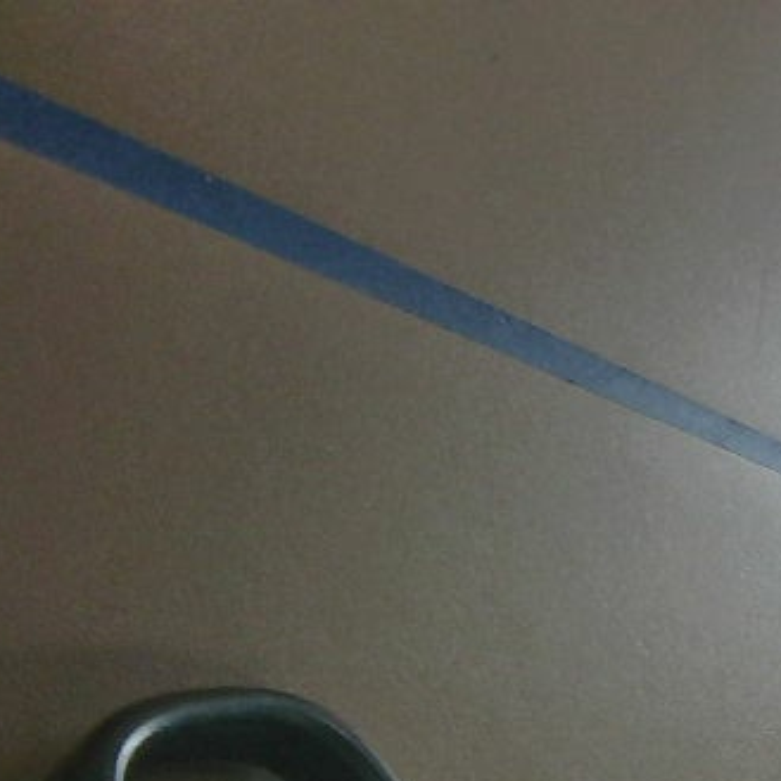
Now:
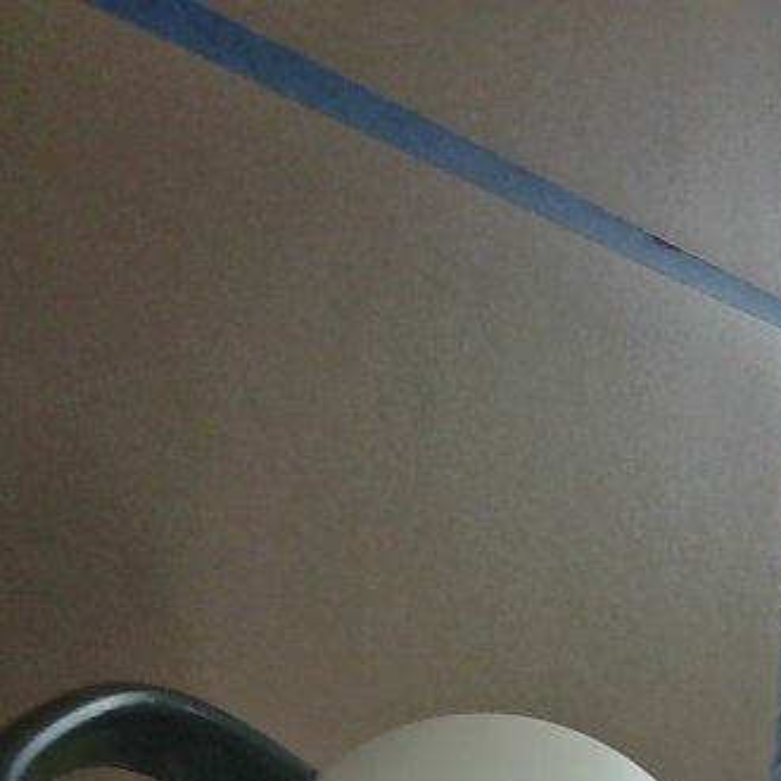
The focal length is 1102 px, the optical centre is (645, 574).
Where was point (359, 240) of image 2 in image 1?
[625, 495]
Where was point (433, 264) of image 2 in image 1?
[675, 508]
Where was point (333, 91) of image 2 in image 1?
[604, 373]
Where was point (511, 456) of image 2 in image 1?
[735, 670]
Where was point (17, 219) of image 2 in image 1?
[406, 509]
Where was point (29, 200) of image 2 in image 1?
[413, 492]
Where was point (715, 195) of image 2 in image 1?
out of view
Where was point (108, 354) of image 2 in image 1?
[464, 615]
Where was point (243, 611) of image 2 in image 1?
out of view
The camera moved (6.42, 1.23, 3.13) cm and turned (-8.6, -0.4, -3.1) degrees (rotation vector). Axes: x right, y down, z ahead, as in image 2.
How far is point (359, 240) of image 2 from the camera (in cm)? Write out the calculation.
Same point in image 1: (625, 495)
Lens distortion: small
Corrected for the turn = (625, 495) rotated by (8.6, 0.4, 3.1) degrees = (641, 325)
Shift in x = 641 - 359 = 282 px
Pixels from centre = 641 - 645 = -4 px
Depth = (focal length × move right - pixels from centre × move ahead) / shift = (1102 × 6.42 - (-4) × 3.13) / 282 = (7074.84 - (-12.52)) / 282 = 7087.36 / 282 = 25.1 cm
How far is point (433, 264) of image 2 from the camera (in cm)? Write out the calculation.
Same point in image 1: (675, 508)
Lens distortion: small
Corrected for the turn = (675, 508) rotated by (8.6, 0.4, 3.1) degrees = (692, 341)
Shift in x = 692 - 433 = 259 px
Pixels from centre = 692 - 645 = 47 px
Depth = (focal length × move right - pixels from centre × move ahead) / shift = (1102 × 6.42 - 47 × 3.13) / 259 = (7074.84 - 147.11) / 259 = 6927.73 / 259 = 26.7 cm
